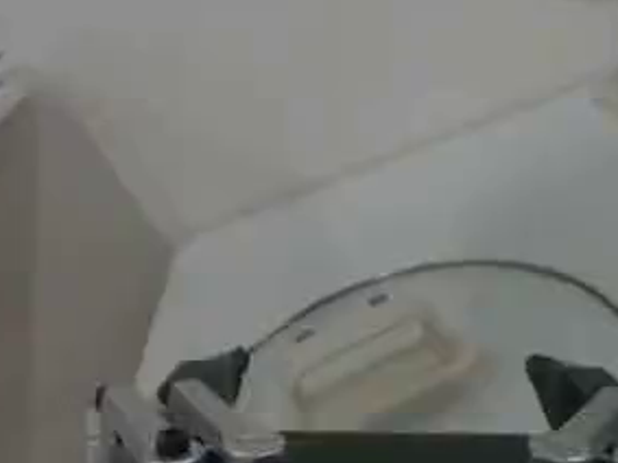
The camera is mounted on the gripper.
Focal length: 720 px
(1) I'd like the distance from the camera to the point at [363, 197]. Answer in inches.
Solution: 25.8in
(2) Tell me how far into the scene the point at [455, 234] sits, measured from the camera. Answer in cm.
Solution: 54.0cm
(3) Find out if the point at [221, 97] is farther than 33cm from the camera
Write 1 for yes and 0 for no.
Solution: 1
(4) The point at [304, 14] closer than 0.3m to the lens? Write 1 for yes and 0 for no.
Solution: 0
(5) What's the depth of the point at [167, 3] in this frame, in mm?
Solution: 625mm
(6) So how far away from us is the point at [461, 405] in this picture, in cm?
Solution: 39.3cm
